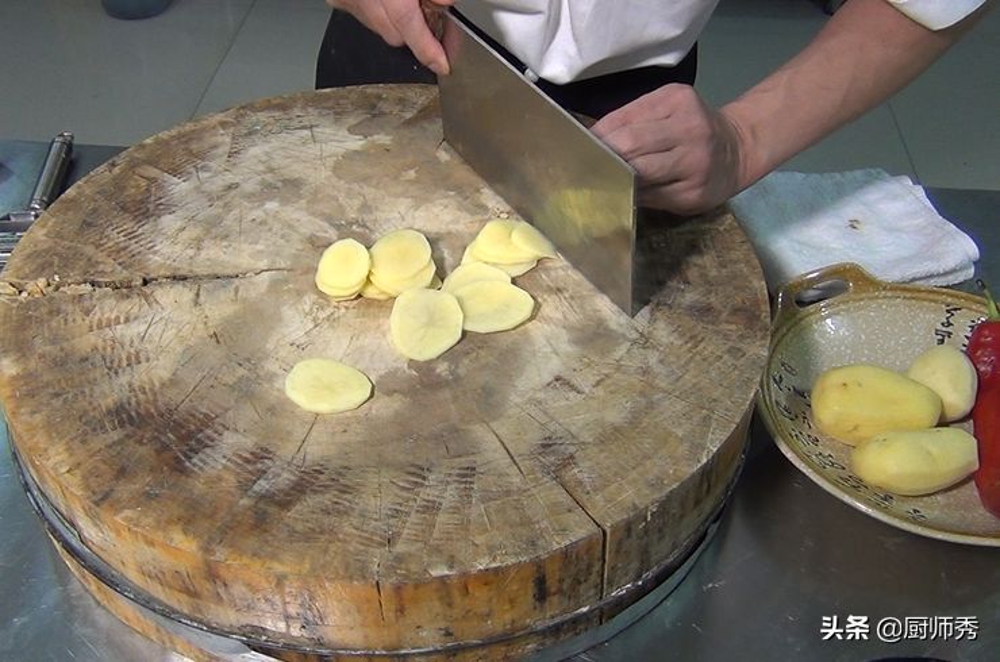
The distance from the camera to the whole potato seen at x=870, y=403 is 112 cm.
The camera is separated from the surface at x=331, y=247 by 118 cm.
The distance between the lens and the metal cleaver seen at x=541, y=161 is 117 cm.
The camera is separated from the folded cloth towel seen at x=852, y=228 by 134 cm.
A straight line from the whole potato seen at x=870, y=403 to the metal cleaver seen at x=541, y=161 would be 28 cm long.
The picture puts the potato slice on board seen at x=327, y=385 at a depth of 108 cm.
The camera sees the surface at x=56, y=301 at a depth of 115 cm.
